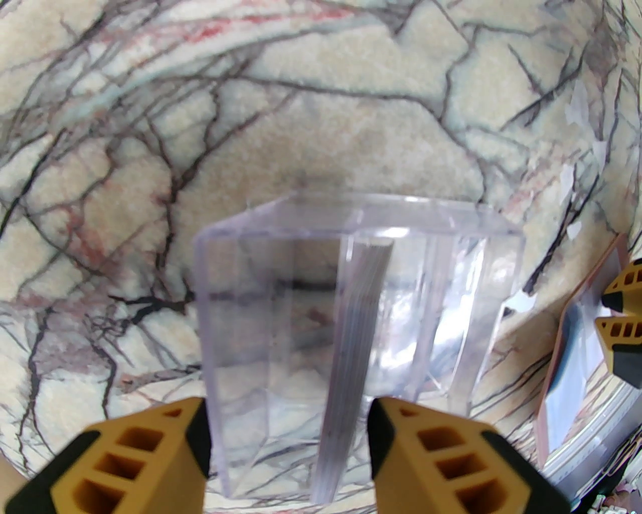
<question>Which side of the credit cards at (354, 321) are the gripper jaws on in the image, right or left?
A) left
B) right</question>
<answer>A</answer>
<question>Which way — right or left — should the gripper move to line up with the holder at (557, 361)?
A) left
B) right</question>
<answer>B</answer>
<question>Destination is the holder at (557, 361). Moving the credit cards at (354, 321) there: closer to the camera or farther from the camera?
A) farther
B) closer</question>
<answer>A</answer>
